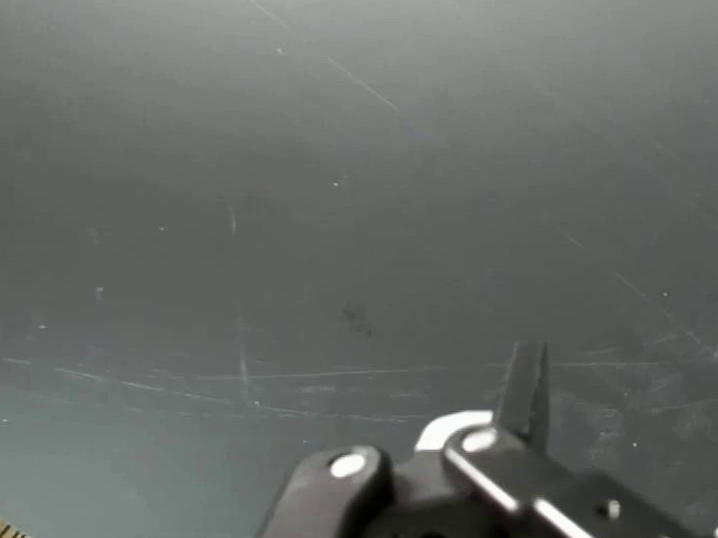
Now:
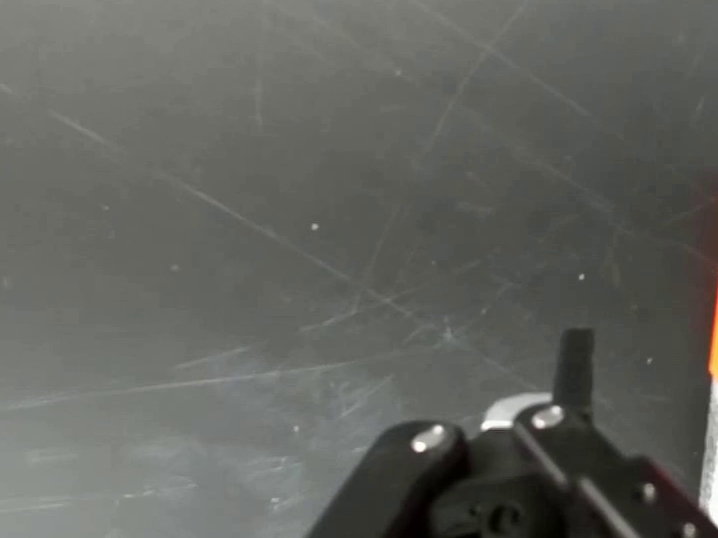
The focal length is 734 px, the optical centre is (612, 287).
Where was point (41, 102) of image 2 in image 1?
[559, 226]
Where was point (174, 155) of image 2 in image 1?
[610, 255]
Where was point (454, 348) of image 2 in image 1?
[717, 361]
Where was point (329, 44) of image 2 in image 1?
[694, 215]
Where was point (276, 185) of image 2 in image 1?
[653, 273]
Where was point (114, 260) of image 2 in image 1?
[565, 299]
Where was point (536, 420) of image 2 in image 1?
on the gripper
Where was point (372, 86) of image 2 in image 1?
[708, 234]
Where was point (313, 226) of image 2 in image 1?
[664, 293]
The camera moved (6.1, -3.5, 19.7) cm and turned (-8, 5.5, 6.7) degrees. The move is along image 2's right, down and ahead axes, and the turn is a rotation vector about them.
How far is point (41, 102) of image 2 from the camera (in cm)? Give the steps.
Match in image 1: (559, 226)
Lens distortion: small
Without the rotation = (559, 226) rotated by (8, -5.5, -6.7) degrees = (472, 131)
Shift in x = 472 − 41 = 431 px
Pixels from centre = 472 − 612 = -140 px
Depth = (focal length × move right − pixels from centre × move ahead) / shift = (734 × 6.1 − (-140) × 19.7) / 431 = (4477.4 − (-2758)) / 431 = 7235.4 / 431 = 16.8 cm
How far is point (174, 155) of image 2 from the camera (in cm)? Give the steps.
Match in image 1: (610, 255)
Lens distortion: small
Without the rotation = (610, 255) rotated by (8, -5.5, -6.7) degrees = (529, 155)
Shift in x = 529 − 174 = 355 px
Pixels from centre = 529 − 612 = -83 px
Depth = (focal length × move right − pixels from centre × move ahead) / shift = (734 × 6.1 − (-83) × 19.7) / 355 = (4477.4 − (-1635.1)) / 355 = 6112.5 / 355 = 17.2 cm
